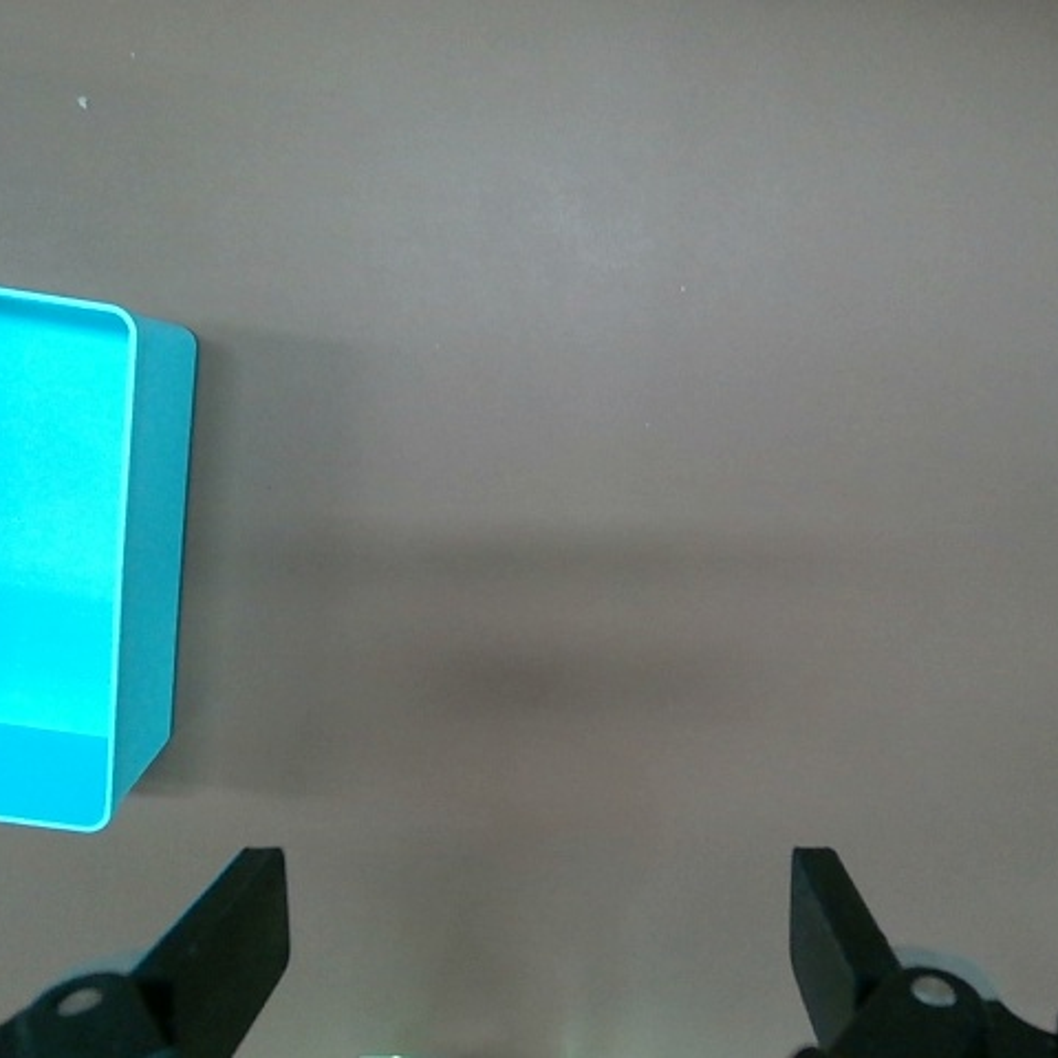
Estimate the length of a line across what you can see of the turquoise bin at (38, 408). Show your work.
Real size ≈ 33.2 cm
Edges: (5, 820), (41, 297)
Size in pixels = √((41 - 5)² + (820 - 297)²) = 524 px
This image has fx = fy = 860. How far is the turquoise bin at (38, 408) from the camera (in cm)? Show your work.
Depth = focal length · real size / size in pixels = 860 · 33.2 / 524 = 54.5 cm
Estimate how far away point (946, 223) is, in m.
0.559
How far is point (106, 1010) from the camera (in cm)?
10.2
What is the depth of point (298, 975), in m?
0.668
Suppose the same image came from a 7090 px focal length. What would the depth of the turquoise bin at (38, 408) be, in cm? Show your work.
Depth = focal length · real size / size in pixels = 7090 · 33.2 / 524 = 449.2 cm
